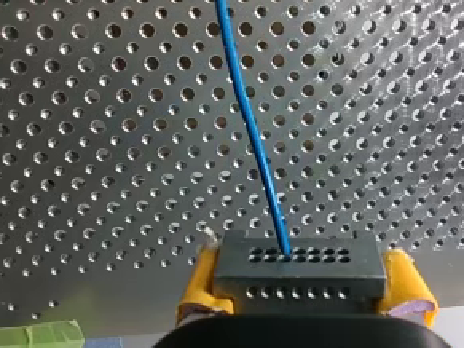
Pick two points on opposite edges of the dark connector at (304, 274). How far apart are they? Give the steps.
Physical span ≈ 4.2 cm
Edges: (214, 271), (383, 278)
Span in the image = √((383 - 214)² + (278 - 271)²) = 169 px
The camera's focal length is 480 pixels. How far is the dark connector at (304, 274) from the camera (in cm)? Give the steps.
Depth = focal length × physical span / span in the image = 480 × 4.2 / 169 = 11.9 cm
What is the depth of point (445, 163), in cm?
36.5
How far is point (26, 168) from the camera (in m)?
0.326
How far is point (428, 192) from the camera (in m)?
0.374
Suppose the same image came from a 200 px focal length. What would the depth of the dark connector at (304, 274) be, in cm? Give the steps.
Depth = focal length × physical span / span in the image = 200 × 4.2 / 169 = 5.0 cm
